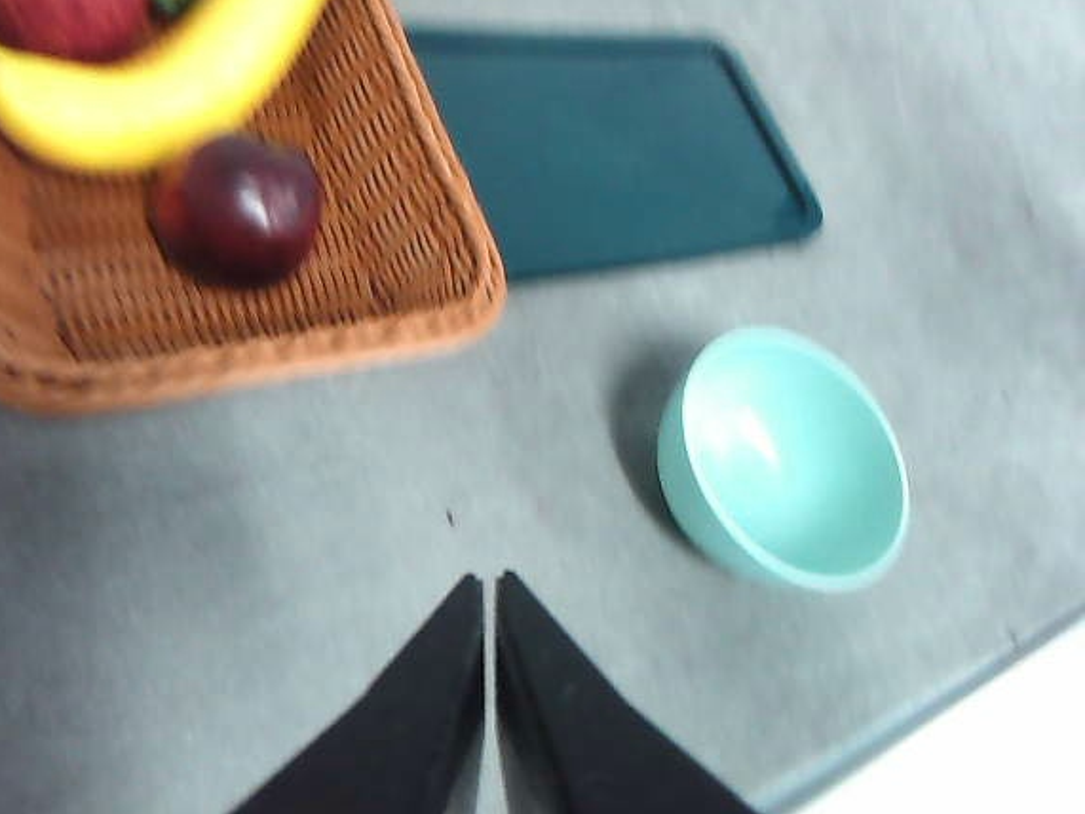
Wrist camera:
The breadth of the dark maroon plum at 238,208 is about 6.5 cm.
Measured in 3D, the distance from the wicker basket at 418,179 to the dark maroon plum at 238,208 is 8.9 cm.
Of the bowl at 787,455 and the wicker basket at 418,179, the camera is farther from the bowl.
